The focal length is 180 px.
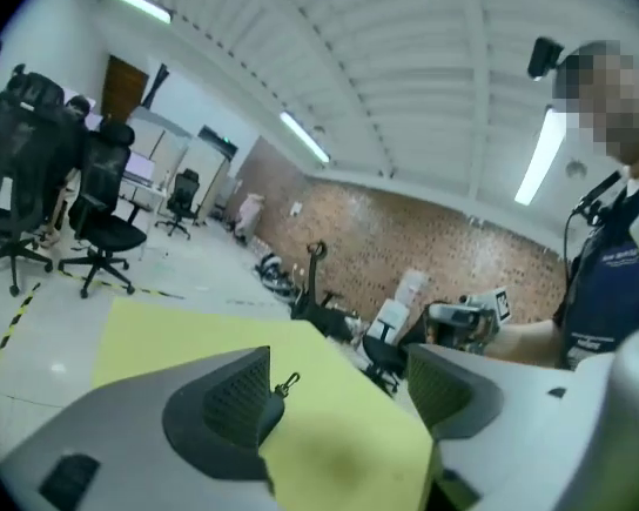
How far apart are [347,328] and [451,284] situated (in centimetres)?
156.4

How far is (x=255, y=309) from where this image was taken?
6.859ft

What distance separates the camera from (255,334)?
1.531 ft

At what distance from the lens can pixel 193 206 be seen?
3.365m

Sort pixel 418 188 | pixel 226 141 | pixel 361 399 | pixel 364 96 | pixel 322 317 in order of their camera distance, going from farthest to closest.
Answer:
pixel 226 141
pixel 418 188
pixel 364 96
pixel 322 317
pixel 361 399

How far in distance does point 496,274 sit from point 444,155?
1.757 meters

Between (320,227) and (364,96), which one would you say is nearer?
(364,96)

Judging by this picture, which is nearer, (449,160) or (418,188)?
(449,160)

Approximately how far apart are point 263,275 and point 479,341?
11.071 ft

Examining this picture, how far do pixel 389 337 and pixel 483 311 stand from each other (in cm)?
207.7

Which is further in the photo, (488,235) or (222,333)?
(488,235)

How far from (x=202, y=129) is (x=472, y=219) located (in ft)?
31.233

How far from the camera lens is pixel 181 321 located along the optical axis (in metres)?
0.353

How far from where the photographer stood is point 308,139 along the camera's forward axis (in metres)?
2.688

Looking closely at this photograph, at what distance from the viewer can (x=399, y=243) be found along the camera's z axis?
2.568 m

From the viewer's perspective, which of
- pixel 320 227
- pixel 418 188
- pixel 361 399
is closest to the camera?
pixel 361 399

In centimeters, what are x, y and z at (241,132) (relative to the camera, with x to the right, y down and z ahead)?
(-368.1, -564.1, 700.5)

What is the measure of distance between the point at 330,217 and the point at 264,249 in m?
1.818

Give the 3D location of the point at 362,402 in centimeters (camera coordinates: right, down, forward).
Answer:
(10.0, 37.1, 36.1)

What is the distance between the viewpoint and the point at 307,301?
5.045ft

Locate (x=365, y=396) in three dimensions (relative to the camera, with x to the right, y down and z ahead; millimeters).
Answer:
(116, 378, 388)

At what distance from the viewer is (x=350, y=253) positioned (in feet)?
10.085

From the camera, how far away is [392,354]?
1.494 meters
